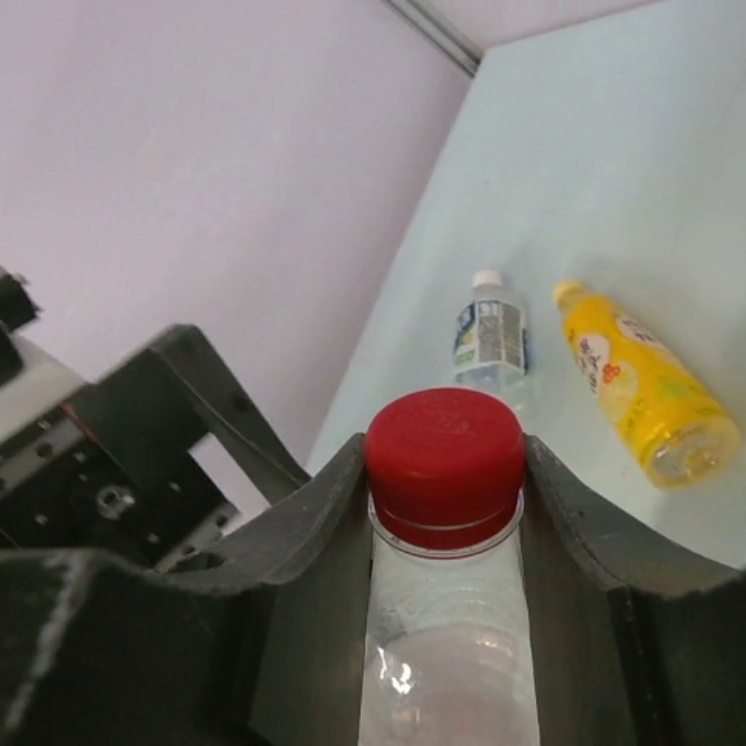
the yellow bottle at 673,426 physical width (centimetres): 6.4
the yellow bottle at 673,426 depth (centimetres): 39.2
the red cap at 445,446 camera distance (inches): 4.9
